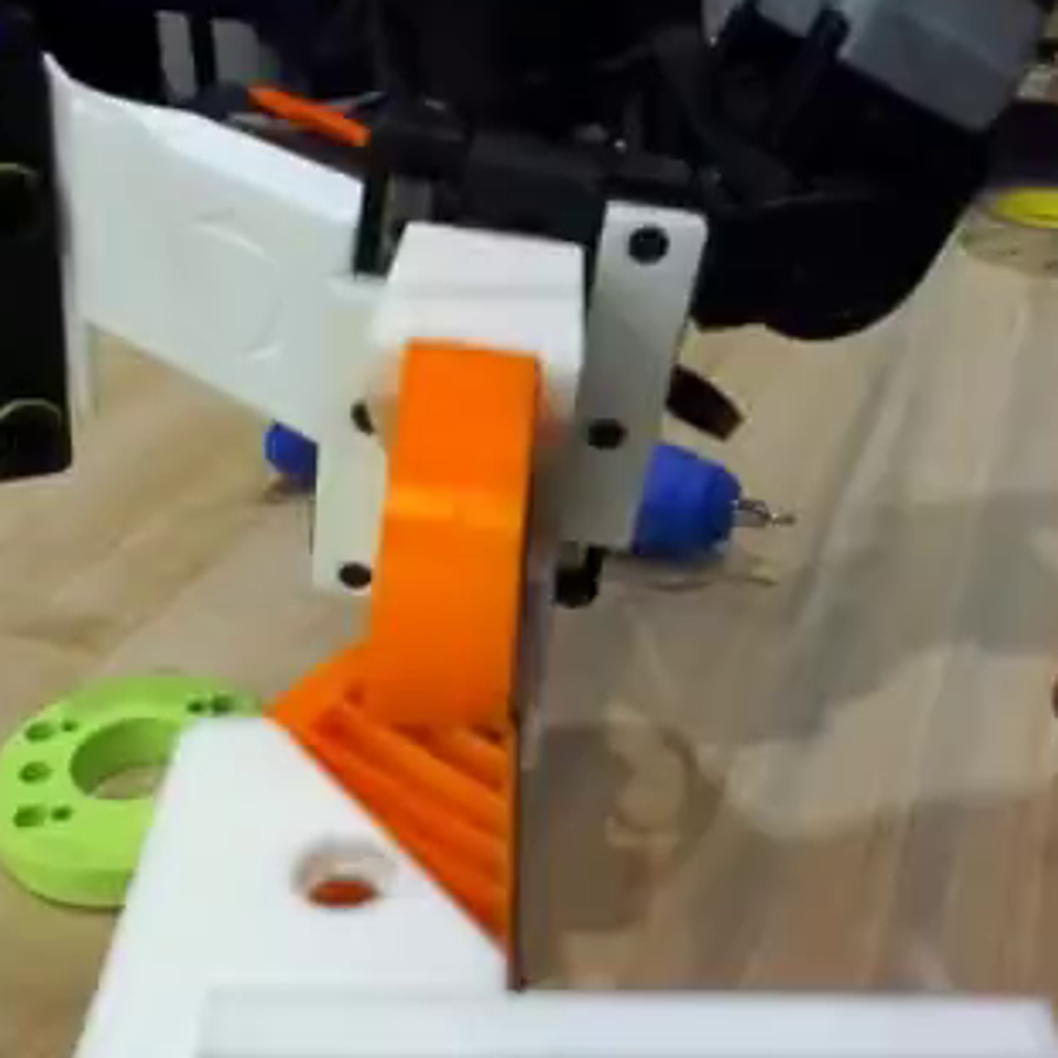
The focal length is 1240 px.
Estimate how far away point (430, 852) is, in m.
0.13
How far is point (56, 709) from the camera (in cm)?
40.2
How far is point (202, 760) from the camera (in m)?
0.17
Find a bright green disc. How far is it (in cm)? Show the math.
Pixel: (100, 790)
Edge pixels: (19, 886), (167, 674)
Apparent size = sqrt((167 - 19)^2 + (886 - 674)^2) = 259 px
Actual size ≈ 8.4 cm
Depth = focal length * actual size / apparent size = 1240 * 8.4 / 259 = 40.2 cm
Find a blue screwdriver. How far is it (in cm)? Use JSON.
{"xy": [685, 498], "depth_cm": 48.1}
